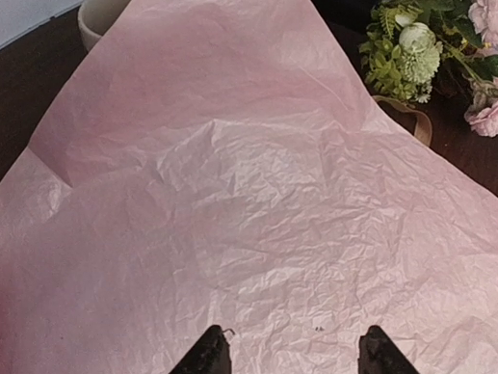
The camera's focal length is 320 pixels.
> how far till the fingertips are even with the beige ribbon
35 centimetres
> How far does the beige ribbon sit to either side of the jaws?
right 18 centimetres
